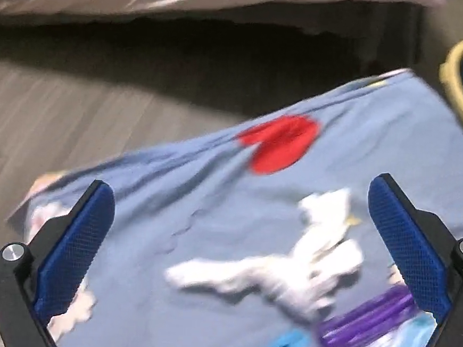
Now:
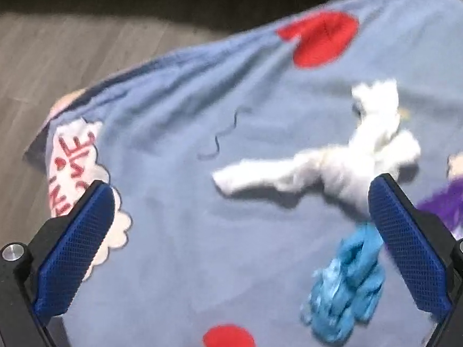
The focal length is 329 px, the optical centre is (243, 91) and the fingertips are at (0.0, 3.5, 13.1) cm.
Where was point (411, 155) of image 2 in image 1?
[350, 266]
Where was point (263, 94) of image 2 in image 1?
[218, 199]
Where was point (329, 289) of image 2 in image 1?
out of view
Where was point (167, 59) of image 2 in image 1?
[135, 156]
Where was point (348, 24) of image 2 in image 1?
[309, 128]
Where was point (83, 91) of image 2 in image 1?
[60, 176]
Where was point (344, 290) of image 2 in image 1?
out of view
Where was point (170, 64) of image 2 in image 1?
[138, 161]
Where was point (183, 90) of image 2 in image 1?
[146, 190]
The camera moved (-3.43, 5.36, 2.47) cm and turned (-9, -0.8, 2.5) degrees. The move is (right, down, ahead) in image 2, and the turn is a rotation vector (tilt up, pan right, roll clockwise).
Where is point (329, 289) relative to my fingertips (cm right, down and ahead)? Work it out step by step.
In image 1: out of view, so can't triangulate
Depth ≈ 17.2 cm
Right of the camera ≈ 5.3 cm
Down from the camera ≈ 12.3 cm
From the fingertips = (right, down, depth) − fingertips = (5.3, 12.3, 17.2) − (0.0, 3.5, 13.1) = (5.3, 8.8, 4.1) cm
Between the fingers? no
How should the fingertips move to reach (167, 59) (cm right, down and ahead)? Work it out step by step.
In image 1: (135, 156)
Lens distortion: too large to triangulate
Depth ≈ 32.0 cm
Right of the camera = (x − centre x) × depth ÷ focal length = (167 − 243) × 32.0 ÷ 329 = -7.4 cm
Down from the camera = (y − centre y) × depth ÷ focal length = (59 − 91) × 32.0 ÷ 329 = -3.1 cm
From the fingertips = (right, down, depth) − fingertips = (-7.4, -3.1, 32.0) − (0.0, 3.5, 13.1) = (-7.4, -6.6, 18.9) cm
Between the fingers? no
